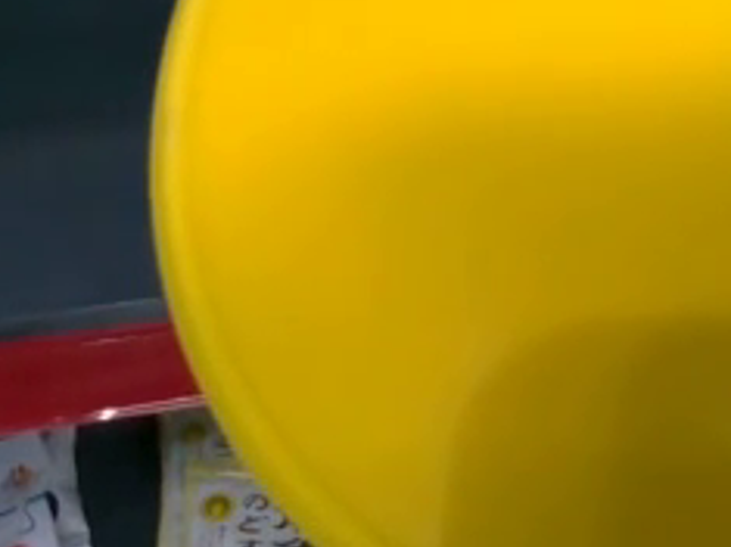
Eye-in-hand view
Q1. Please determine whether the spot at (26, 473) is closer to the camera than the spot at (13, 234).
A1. No.

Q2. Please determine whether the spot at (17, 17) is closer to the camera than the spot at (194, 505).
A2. Yes.

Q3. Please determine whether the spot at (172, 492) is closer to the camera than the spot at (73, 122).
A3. No.

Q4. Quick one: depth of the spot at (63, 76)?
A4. 56.6 cm.

